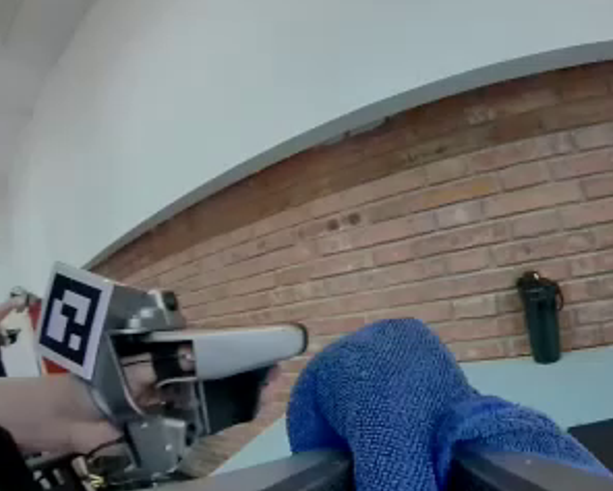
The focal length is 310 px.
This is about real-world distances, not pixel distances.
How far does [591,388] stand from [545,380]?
10.2 centimetres

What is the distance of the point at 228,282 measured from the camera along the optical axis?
4.028ft

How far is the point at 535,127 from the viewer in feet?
1.924

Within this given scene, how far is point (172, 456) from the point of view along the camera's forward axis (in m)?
0.187

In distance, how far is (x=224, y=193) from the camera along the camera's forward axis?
1.214 metres

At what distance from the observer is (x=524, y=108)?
1.963 feet

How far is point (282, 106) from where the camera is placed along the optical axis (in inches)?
33.33

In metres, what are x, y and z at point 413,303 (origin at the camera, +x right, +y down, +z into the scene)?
(0.280, 0.154, 0.791)

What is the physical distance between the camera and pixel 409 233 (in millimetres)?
790

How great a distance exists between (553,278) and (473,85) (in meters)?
0.496

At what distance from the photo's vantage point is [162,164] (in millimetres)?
1200

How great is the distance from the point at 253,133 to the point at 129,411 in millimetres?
836

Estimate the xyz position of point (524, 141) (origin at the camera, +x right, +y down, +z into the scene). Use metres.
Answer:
(0.492, -0.263, 0.604)

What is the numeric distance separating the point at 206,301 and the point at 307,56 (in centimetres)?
98.2

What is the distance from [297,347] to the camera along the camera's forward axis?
0.211m

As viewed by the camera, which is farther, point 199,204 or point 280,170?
point 199,204

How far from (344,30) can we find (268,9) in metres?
0.304

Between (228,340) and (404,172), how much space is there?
2.327 ft

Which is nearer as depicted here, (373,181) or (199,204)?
(373,181)

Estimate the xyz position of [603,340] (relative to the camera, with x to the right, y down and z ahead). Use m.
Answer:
(0.682, 0.215, 0.492)

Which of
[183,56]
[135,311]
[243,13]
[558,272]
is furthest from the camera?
[183,56]

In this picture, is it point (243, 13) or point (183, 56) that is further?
point (183, 56)

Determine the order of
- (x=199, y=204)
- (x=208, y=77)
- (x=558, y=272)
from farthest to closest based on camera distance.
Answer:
(x=199, y=204)
(x=208, y=77)
(x=558, y=272)
